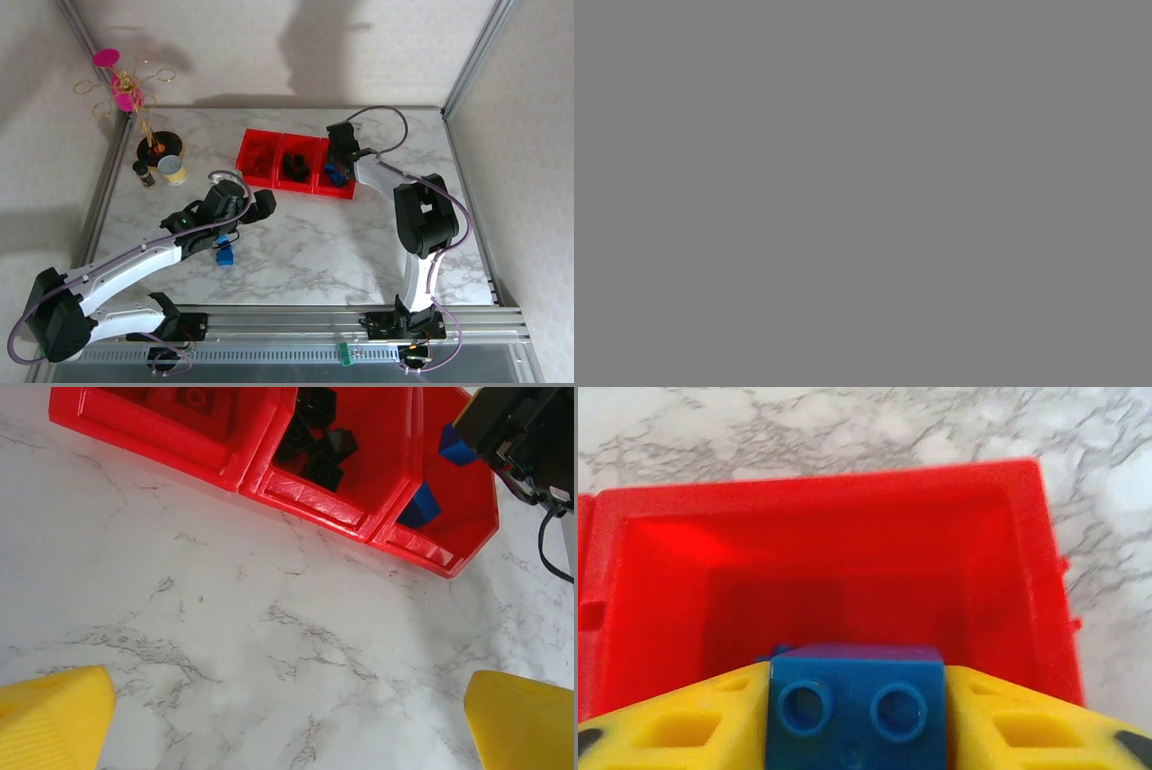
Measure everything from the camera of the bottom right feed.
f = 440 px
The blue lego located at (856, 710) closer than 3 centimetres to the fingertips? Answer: Yes
